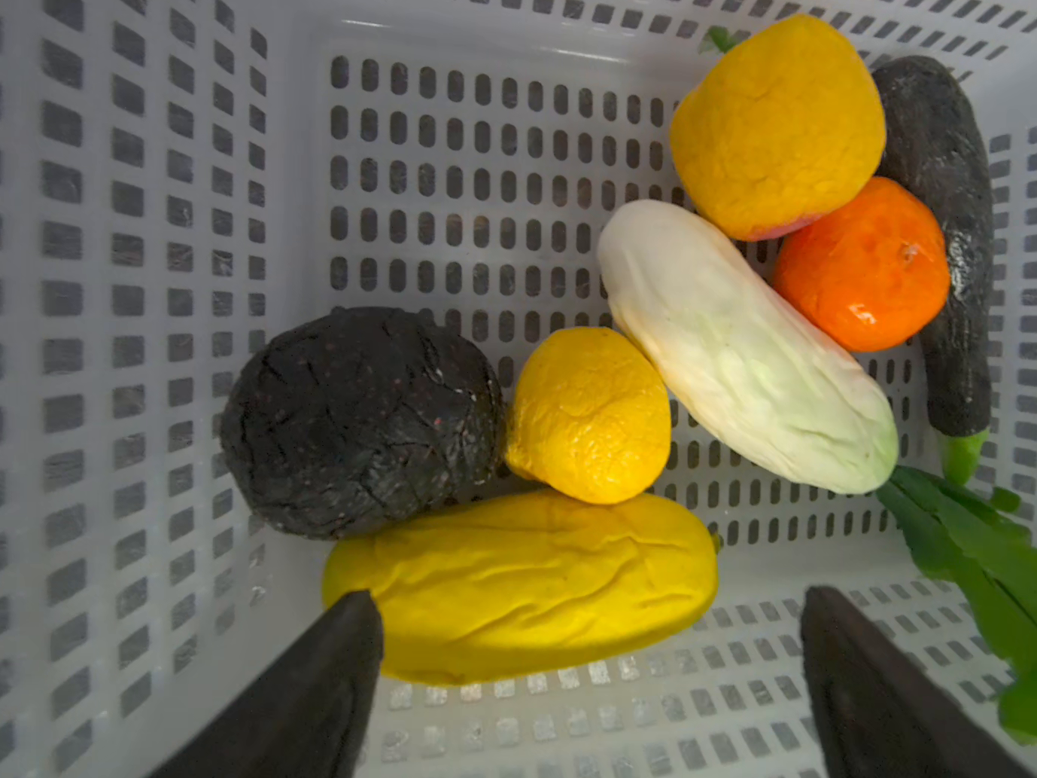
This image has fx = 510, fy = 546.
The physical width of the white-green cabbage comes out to 5cm.
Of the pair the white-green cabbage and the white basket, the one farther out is the white-green cabbage.
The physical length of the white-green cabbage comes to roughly 13cm.
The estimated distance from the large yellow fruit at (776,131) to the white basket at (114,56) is 16cm.
